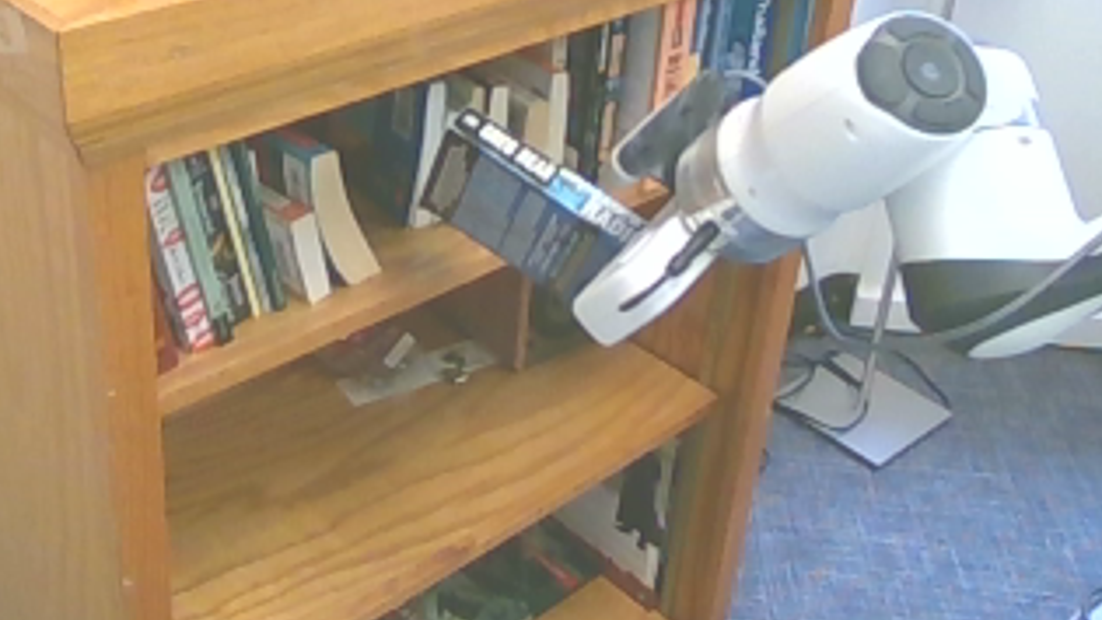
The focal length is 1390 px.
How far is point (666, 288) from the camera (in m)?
0.81
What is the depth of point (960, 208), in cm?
73.3
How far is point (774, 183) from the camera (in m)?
0.76
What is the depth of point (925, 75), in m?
0.70
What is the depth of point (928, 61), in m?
0.71
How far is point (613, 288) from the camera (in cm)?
82.6
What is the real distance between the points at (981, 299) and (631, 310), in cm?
20.0
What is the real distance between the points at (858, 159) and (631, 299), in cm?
15.9
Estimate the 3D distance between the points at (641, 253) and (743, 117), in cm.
9.9
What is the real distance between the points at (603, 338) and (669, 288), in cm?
6.1
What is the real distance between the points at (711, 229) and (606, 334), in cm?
9.3
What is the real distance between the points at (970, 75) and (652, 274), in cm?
20.7
